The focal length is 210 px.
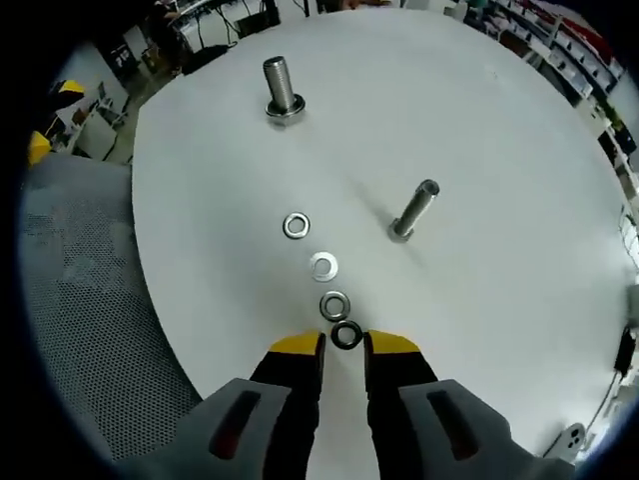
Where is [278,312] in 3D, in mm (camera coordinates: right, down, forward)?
(-37, 47, 129)

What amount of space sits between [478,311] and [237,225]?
0.630 ft

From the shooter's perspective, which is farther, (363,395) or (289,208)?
(289,208)

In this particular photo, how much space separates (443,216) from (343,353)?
12.0 cm

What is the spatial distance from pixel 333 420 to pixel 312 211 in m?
0.15

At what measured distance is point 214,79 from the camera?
22.5 cm

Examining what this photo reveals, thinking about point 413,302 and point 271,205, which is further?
point 271,205

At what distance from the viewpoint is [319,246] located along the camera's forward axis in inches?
5.53

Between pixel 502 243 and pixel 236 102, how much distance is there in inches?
12.38

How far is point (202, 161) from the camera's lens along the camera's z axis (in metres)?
0.17

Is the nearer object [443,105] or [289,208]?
[289,208]

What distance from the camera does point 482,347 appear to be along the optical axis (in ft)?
0.38

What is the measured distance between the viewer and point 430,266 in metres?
0.13

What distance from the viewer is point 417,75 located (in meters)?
0.20

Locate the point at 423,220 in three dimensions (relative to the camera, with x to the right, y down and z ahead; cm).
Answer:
(6.4, -1.4, 14.3)

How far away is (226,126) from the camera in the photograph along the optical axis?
181mm

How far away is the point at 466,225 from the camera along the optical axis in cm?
14.1

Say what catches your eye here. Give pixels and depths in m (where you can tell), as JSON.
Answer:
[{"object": "dark steel ring washer", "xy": [346, 335]}, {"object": "thick bolt", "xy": [283, 90], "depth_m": 0.141}, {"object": "slim stud", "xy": [414, 210], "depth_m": 0.101}, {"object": "table", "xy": [519, 250]}]
